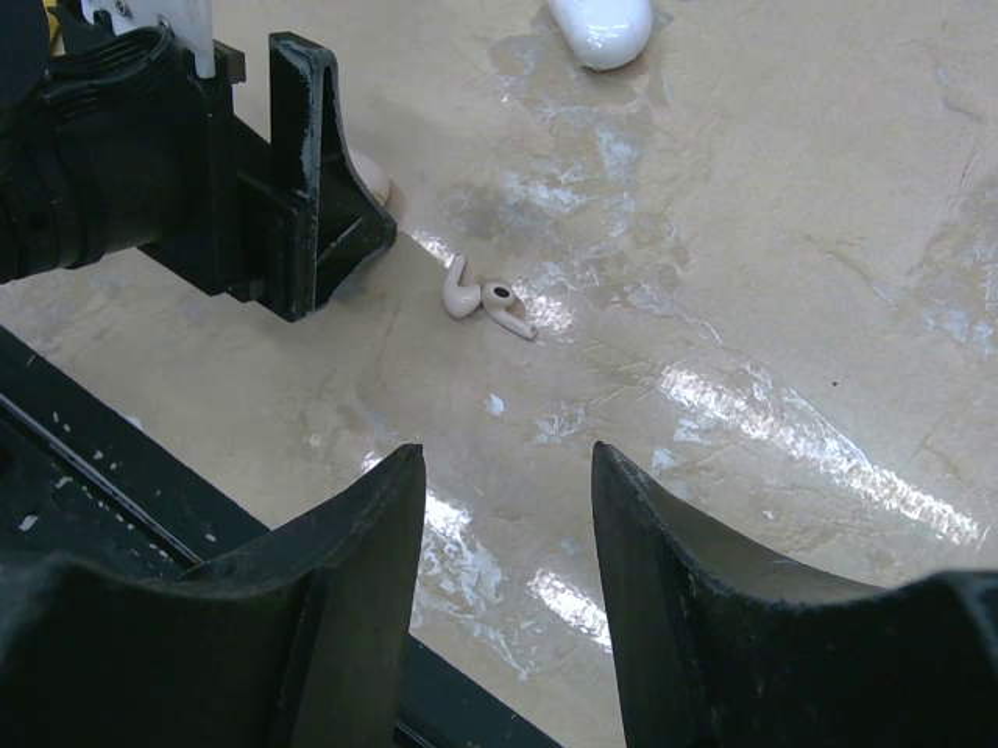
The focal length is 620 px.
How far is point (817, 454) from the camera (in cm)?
24.4
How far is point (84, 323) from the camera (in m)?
0.349
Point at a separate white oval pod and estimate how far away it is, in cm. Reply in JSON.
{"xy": [608, 31], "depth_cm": 27.5}
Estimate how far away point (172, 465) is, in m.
0.320
